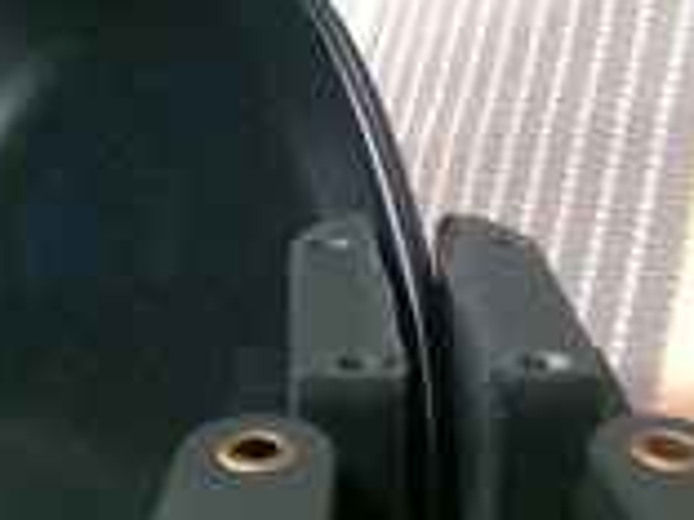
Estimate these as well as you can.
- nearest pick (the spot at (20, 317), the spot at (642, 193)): spot at (20, 317)
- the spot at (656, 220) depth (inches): 9.1
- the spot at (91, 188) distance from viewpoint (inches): 7.8
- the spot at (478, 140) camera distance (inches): 11.5
